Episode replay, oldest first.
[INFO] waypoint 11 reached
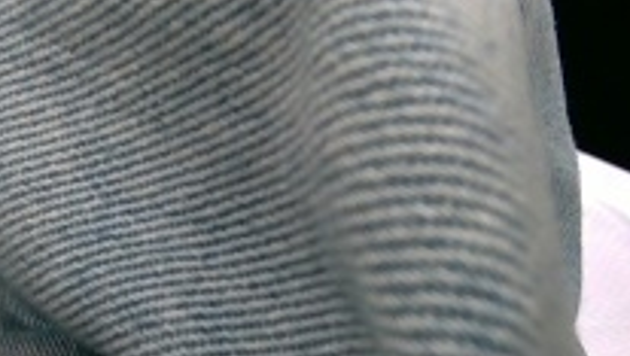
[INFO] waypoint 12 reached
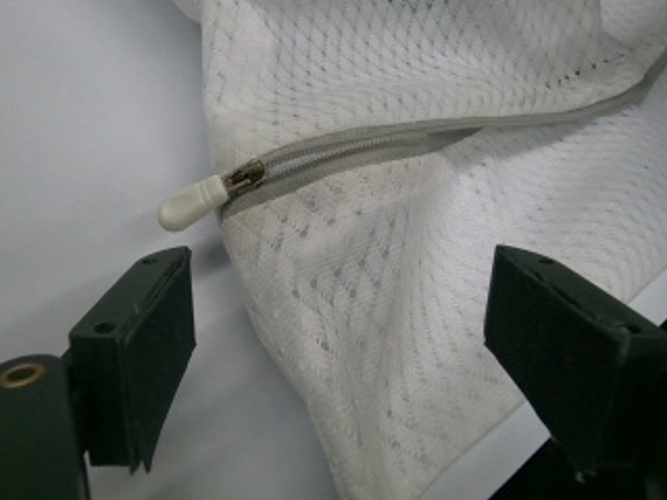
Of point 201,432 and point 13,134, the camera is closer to point 201,432.
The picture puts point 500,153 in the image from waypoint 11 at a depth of 6.1 cm.
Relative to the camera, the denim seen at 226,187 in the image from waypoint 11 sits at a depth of 7.1 cm.
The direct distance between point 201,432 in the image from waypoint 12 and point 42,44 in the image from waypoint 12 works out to 15.6 cm.
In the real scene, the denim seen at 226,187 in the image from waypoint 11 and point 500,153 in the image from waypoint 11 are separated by 2.8 cm, point to point.
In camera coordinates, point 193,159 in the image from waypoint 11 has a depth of 7.1 cm.
